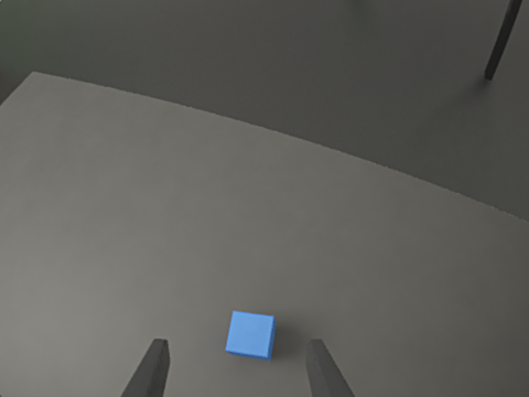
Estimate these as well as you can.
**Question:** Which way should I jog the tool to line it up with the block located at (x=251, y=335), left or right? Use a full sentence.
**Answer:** To center on the block located at (x=251, y=335), the arm must translate right.

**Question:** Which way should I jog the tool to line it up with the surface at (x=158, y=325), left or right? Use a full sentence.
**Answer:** To center on the surface at (x=158, y=325), the arm must translate left.

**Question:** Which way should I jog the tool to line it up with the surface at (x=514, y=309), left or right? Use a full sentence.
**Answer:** To center on the surface at (x=514, y=309), the arm must translate right.

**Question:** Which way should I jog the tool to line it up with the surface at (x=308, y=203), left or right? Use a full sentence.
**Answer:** To center on the surface at (x=308, y=203), the arm must translate right.

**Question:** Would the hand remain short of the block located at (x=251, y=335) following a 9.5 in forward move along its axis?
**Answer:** No

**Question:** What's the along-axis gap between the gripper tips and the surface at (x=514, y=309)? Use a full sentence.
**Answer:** For the fingertips to be even with the surface at (x=514, y=309), the arm must advance 15.8 cm.

